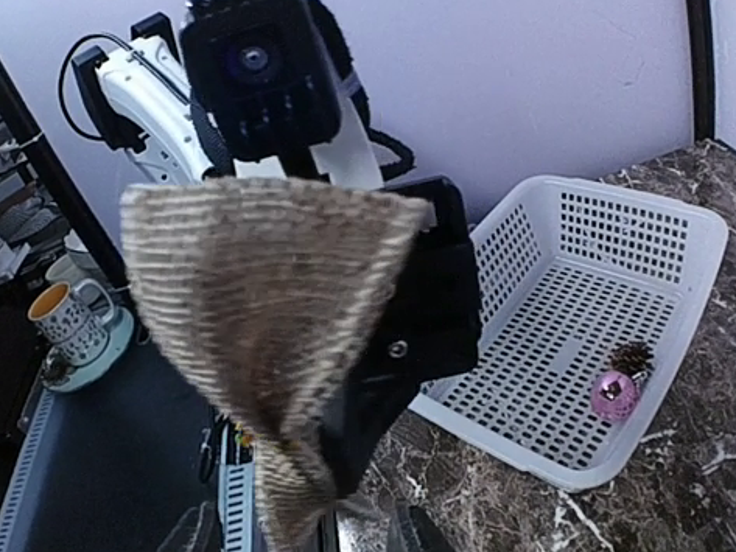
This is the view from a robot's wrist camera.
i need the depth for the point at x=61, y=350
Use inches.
Around 29.7 in
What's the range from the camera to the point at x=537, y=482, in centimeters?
Around 45.3 cm
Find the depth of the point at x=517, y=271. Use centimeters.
Around 62.7 cm
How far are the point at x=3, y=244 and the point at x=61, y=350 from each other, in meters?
Around 0.625 m
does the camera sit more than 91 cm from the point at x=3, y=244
Yes
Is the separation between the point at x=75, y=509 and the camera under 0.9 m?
Yes
